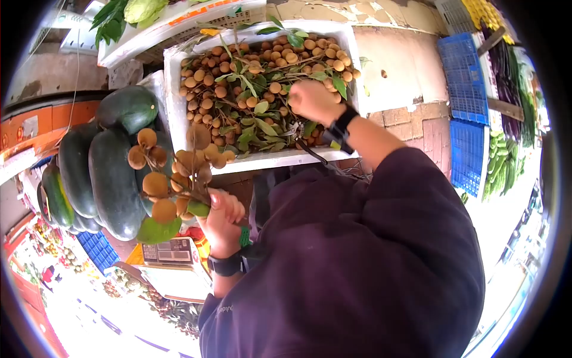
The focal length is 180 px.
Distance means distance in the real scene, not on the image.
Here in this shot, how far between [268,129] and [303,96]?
17.4 centimetres

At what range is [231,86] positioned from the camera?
1.477ft

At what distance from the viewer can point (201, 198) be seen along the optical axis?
0.20 meters

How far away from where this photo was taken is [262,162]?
0.44 m

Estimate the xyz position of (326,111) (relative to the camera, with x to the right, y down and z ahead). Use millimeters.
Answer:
(87, -110, 282)

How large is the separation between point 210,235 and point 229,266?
0.203 feet

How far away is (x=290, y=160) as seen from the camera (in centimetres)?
45.0

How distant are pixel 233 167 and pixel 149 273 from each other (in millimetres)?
614

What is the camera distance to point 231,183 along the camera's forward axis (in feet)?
3.40

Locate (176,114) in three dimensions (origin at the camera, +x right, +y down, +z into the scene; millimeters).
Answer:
(-261, -169, 416)

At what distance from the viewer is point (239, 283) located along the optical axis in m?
0.20

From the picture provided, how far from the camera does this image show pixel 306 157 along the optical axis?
1.472 feet

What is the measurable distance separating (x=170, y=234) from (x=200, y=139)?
10.4 centimetres

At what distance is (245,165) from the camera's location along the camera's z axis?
17.39 inches

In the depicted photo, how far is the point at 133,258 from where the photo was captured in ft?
3.26

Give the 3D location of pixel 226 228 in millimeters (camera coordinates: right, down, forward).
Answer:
(-60, 65, 222)

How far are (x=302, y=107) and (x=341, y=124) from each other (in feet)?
0.27
